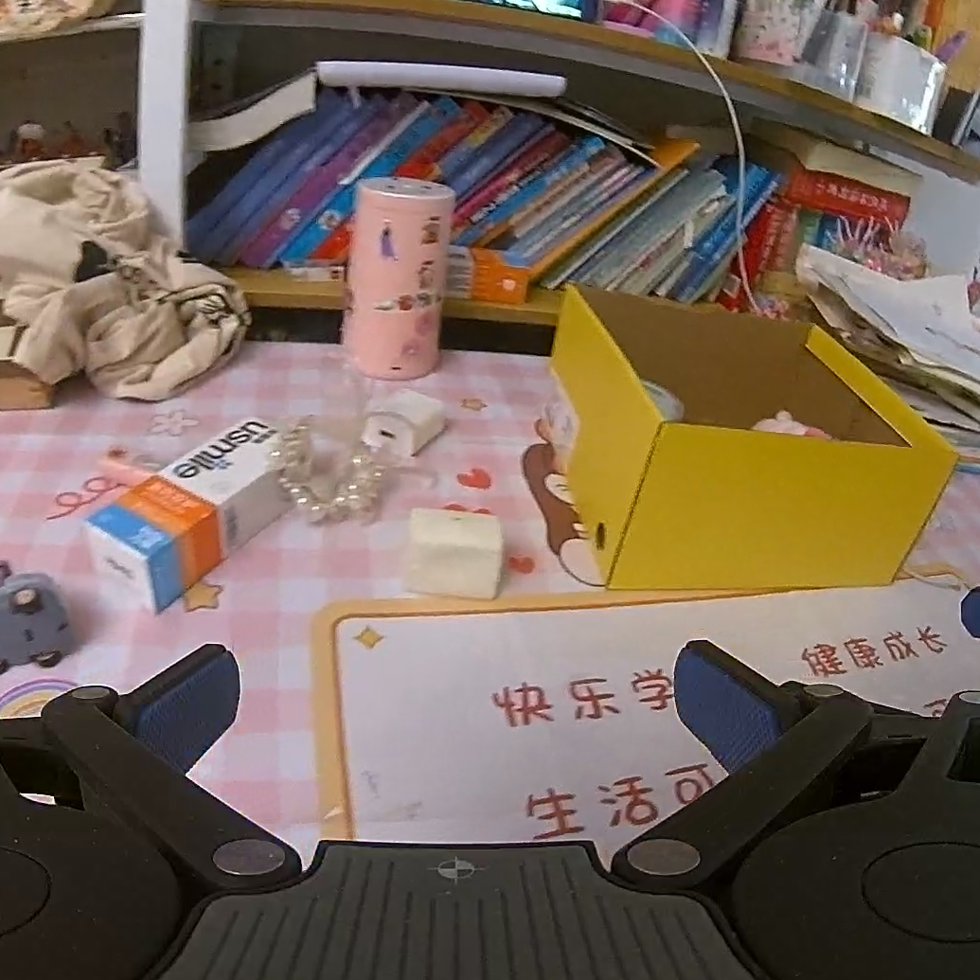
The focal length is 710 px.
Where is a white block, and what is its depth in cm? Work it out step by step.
Position in the image: (454, 553)
Opposite edges: (406, 550), (503, 555)
Size in the image = √((503 - 406)² + (555 - 550)²) = 97 px
True size ≈ 5.2 cm
Distance = focal length · true size / size in the image = 710 · 5.2 / 97 = 38.1 cm
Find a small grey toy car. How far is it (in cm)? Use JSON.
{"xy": [10, 619], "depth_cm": 28.6}
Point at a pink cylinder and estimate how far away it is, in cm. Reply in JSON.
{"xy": [399, 278], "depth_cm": 55.3}
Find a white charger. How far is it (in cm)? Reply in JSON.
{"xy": [406, 423], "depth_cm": 49.6}
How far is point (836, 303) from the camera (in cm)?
65.2
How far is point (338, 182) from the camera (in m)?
0.651
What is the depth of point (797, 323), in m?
0.558
